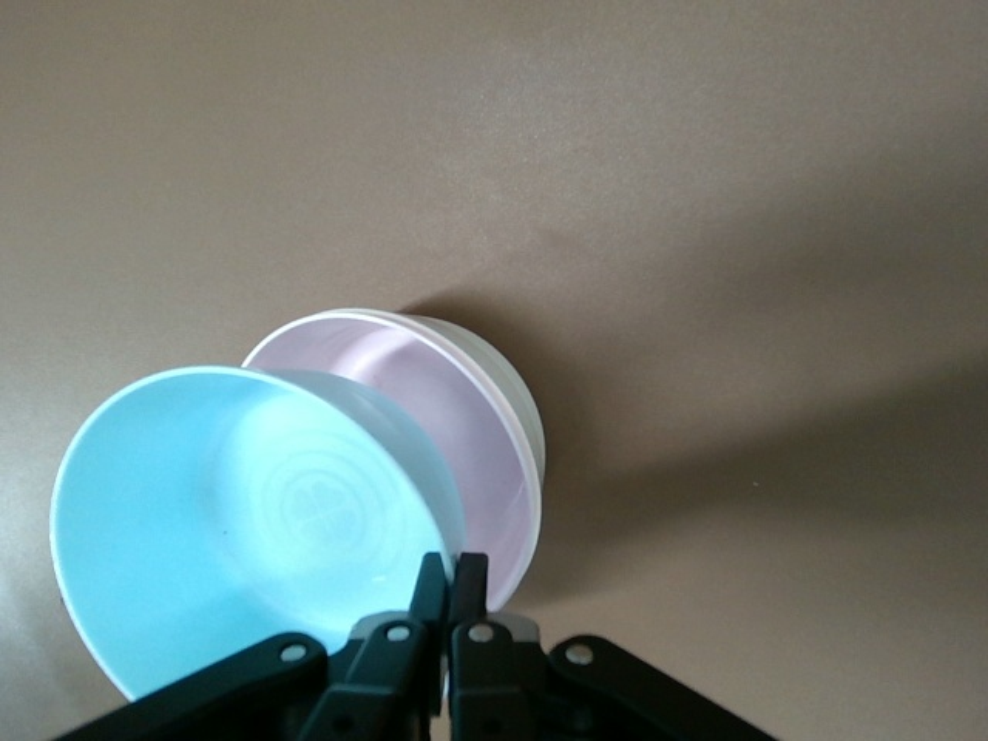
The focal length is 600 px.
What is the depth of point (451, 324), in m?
0.23
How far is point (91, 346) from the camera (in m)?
0.31
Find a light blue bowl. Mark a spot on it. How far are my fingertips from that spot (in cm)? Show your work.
Where the fingertips would meet: pixel (458, 590), depth ≈ 16.4 cm
Light blue bowl: pixel (235, 508), depth ≈ 19.3 cm
Ahead = object depth − fingertip depth = 19.3 − 16.4 = 2.9 cm
Right of the fingertips ≈ -7.4 cm
Down from the fingertips ≈ -1.6 cm
Total distance = √(ahead² + right² + down²) = √(2.9² + (-7.4)² + (-1.6)²) = 8.1 cm
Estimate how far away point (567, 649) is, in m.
0.11
